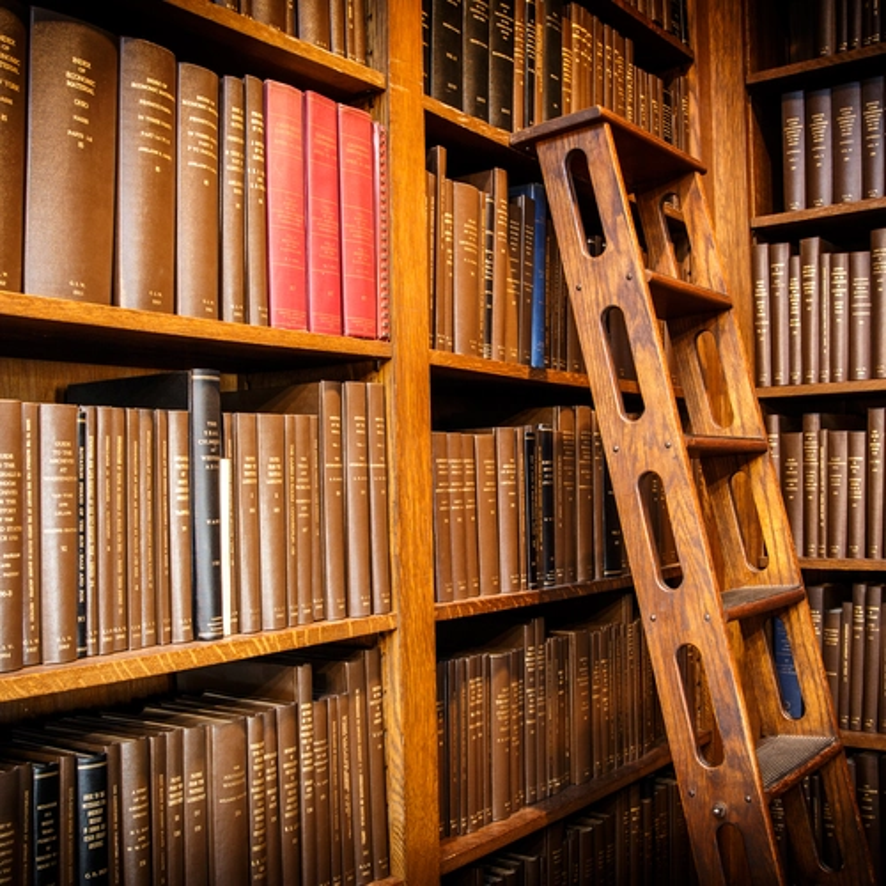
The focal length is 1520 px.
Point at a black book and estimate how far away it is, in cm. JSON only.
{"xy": [204, 468], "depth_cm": 172.6}
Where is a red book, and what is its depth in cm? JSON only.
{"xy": [286, 206], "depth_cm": 182.3}
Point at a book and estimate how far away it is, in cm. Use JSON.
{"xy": [69, 149], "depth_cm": 162.5}
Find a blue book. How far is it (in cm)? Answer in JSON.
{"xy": [537, 268], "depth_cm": 221.5}
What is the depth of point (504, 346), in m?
2.144
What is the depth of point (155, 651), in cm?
166.3
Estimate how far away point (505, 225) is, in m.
2.156
